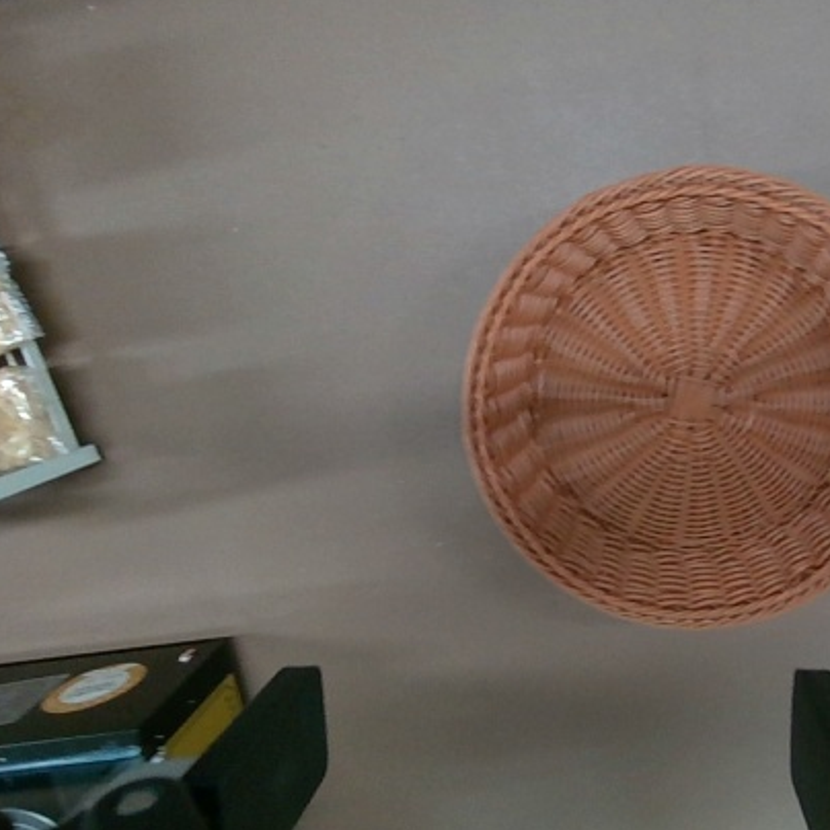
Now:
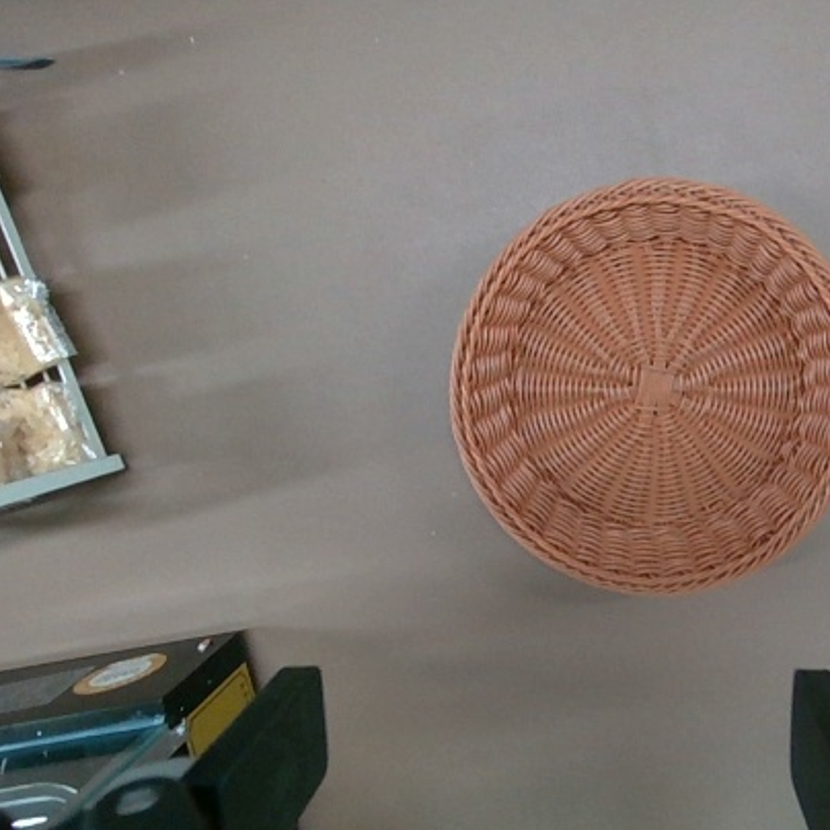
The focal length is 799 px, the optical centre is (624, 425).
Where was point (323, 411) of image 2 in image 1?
[320, 407]
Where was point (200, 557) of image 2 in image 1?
[183, 558]
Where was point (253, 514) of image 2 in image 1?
[242, 515]
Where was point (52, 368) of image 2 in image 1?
[15, 350]
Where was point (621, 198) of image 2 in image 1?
[669, 188]
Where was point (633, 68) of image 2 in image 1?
[687, 30]
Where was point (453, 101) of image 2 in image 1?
[476, 60]
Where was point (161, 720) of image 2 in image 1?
[135, 751]
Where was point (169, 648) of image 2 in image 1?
[149, 655]
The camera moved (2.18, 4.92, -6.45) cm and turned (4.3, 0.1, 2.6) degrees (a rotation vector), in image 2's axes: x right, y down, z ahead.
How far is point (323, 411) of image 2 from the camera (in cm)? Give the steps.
Match in image 1: (320, 407)
Lens distortion: small
Without the rotation = (320, 407) rotated by (-4.3, -0.1, -2.6) degrees = (319, 481)
Parallax in y = 481 − 411 = 70 px
Pixels from centre = 481 − 425 = 56 px
Depth = (focal length × move down − pixels from centre × move ahead) / parallax = (799 × 4.92 − 56 × (-6.45)) / 70 = (3931.08 − (-361.2)) / 70 = 4292.28 / 70 = 61.3 cm
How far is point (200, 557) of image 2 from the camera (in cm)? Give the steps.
Match in image 1: (183, 558)
Lens distortion: small
Without the rotation = (183, 558) rotated by (-4.3, -0.1, -2.6) degrees = (182, 641)
Parallax in y = 641 − 557 = 84 px
Pixels from centre = 641 − 425 = 216 px
Depth = (focal length × move down − pixels from centre × move ahead) / parallax = (799 × 4.92 − 216 × (-6.45)) / 84 = (3931.08 − (-1393.2)) / 84 = 5324.28 / 84 = 63.4 cm
